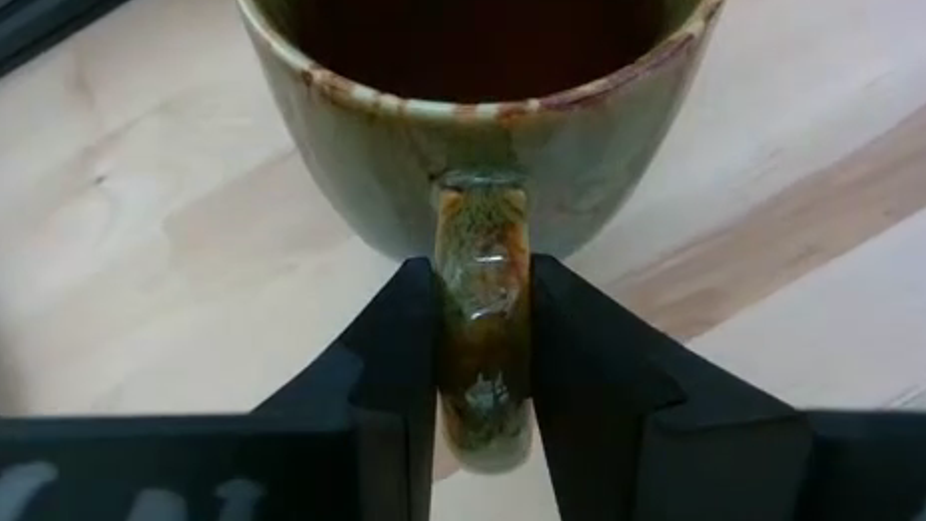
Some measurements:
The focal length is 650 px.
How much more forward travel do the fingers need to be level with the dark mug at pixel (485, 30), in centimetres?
about 6.8 cm
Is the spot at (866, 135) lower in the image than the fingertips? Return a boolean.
false
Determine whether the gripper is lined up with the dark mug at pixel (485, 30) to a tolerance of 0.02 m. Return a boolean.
false
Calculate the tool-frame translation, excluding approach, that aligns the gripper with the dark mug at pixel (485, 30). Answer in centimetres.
0.7 cm right, then 3.4 cm up
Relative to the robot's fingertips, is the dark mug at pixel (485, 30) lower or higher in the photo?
higher
